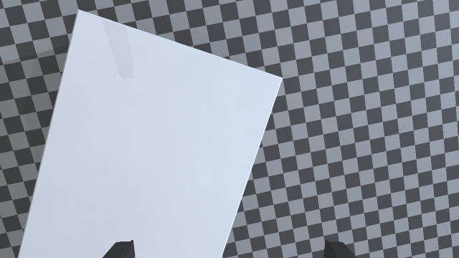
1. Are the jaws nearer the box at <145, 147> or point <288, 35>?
box
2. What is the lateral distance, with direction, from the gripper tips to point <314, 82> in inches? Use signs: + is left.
-2.1
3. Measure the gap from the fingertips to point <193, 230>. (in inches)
1.6
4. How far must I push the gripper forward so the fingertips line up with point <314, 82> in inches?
4.2
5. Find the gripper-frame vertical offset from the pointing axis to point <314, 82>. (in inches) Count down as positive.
-1.6
